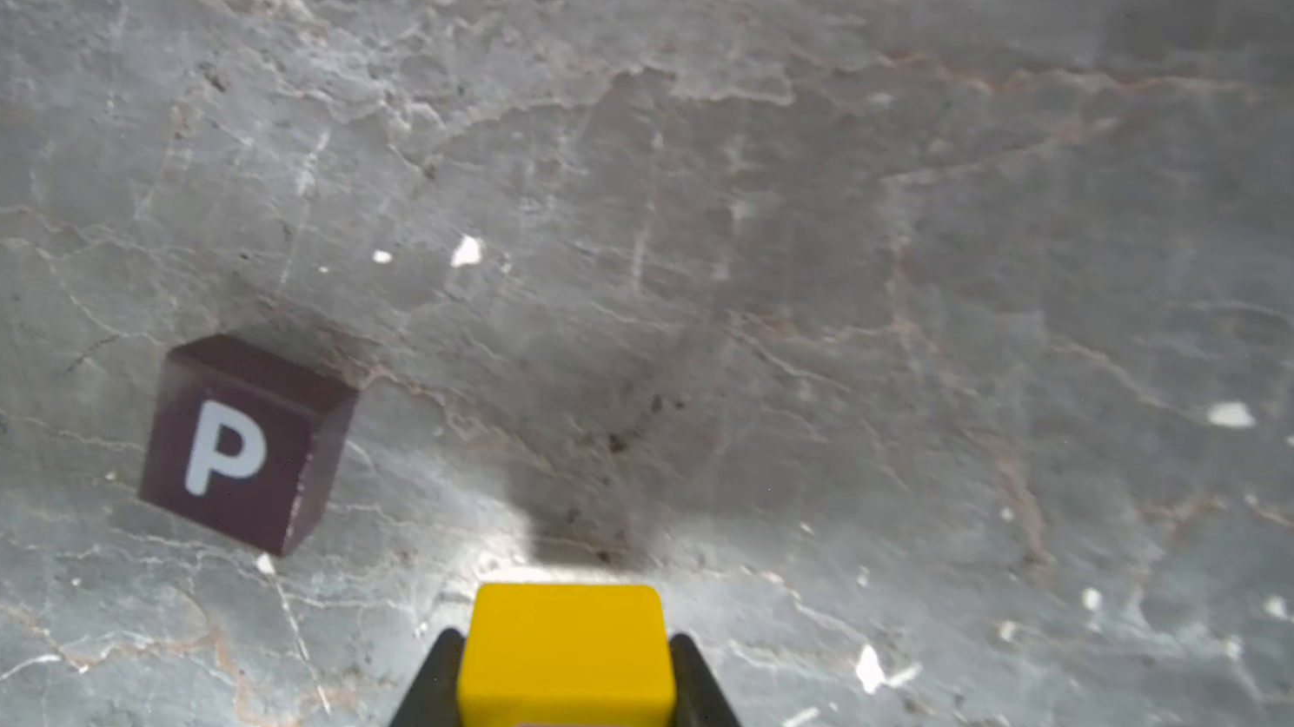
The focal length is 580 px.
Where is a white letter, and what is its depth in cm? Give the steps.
Pixel: (209, 460)
Opposite edges: (192, 444), (263, 462)
Span in the image = √((263 - 192)² + (462 - 444)²) = 73 px
Real span ≈ 1.3 cm
Depth = focal length × real span / span in the image = 580 × 1.3 / 73 = 10.3 cm
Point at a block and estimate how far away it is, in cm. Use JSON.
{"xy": [249, 417], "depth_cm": 10.3}
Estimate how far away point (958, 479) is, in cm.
10.9
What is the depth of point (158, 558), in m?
0.128
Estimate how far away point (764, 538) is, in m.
0.114
